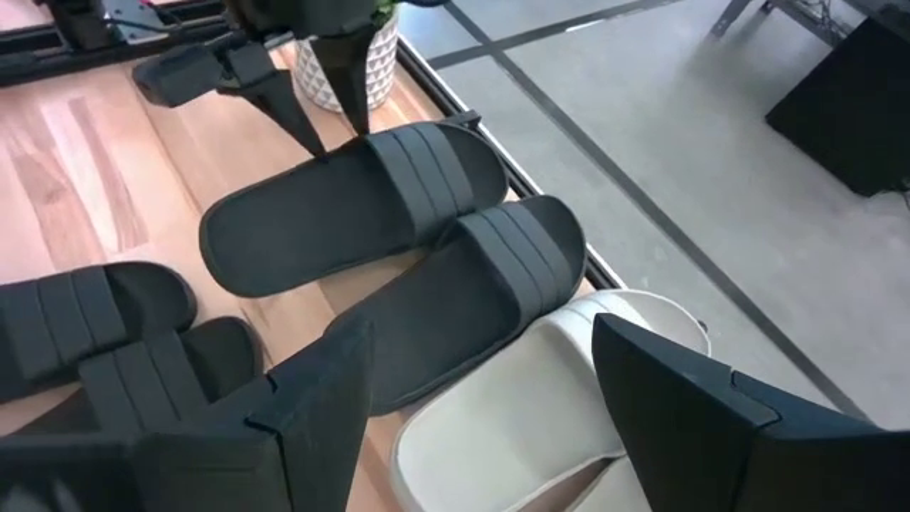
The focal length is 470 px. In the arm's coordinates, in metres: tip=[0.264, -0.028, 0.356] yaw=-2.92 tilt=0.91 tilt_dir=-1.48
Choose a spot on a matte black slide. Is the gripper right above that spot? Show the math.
Matte black slide: at (498, 276)
Where the gripper would land: (410, 457)
Error right in the picture ≈ 0.059 m
Error up in the picture ≈ 0.124 m
Picture right, in the arm's axes = (cos(yaw), sin(yaw)) = (cos(-2.92), sin(-2.92)) = (-0.976, -0.220)
Picture up, in the arm's axes = (-sin(yaw), cos(yaw)) = (0.220, -0.976)
Move = error right × picture right + error up × picture up = 0.059 × (-0.976, -0.220) + 0.124 × (0.220, -0.976) = (-0.030, -0.134) m
New position = tip + move = (0.264, -0.028) + (-0.030, -0.134) = (0.234, -0.162) m
Length of the move = √((-0.030)² + (-0.134)²) = 0.137 m
Lined up (within 0.02 m)? 0.137 ≥ 0.02, so no
